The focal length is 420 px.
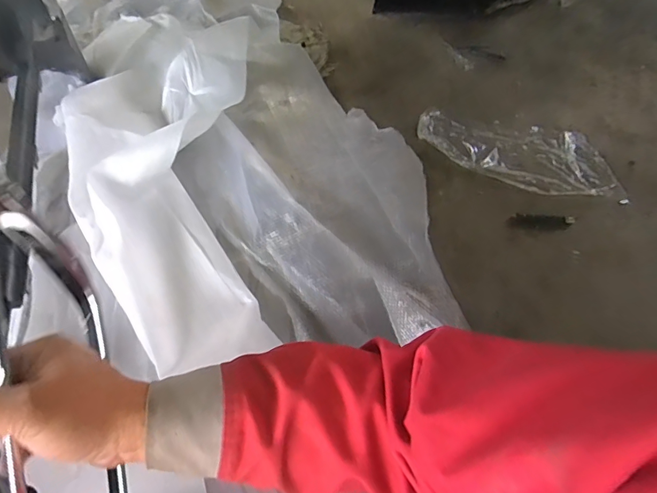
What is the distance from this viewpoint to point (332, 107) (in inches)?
54.47

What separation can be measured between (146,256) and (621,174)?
1272mm

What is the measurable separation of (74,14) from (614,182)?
204.9 centimetres

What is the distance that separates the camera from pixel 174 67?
4.273ft

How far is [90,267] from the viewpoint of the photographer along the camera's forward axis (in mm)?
938

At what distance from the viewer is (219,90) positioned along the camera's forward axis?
1.315m

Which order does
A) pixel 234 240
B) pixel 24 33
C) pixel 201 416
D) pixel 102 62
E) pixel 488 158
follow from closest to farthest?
pixel 201 416 < pixel 24 33 < pixel 234 240 < pixel 488 158 < pixel 102 62

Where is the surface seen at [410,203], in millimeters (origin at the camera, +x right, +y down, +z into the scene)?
(220, -116, 1152)

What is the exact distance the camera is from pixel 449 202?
45.33 inches

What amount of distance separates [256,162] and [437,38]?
837 millimetres

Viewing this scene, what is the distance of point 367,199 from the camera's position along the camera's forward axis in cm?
114.1

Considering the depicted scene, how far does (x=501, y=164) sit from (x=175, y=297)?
95.2 cm

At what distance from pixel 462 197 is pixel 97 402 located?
1058 mm

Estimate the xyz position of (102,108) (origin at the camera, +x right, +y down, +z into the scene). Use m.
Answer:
(-0.643, -0.391, 1.180)

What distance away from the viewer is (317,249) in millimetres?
979

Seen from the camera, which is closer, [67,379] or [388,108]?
[67,379]

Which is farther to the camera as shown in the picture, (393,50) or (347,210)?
(393,50)

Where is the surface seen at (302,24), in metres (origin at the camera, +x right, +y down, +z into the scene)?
(-0.104, -0.882, 1.685)

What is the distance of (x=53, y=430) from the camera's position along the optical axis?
24.2 centimetres

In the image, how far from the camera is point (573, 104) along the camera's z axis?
4.540 ft

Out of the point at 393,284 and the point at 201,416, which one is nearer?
the point at 201,416

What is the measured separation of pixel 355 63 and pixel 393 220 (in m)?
0.681

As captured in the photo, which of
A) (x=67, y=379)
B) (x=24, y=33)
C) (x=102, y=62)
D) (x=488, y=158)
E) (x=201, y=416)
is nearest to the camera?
(x=67, y=379)
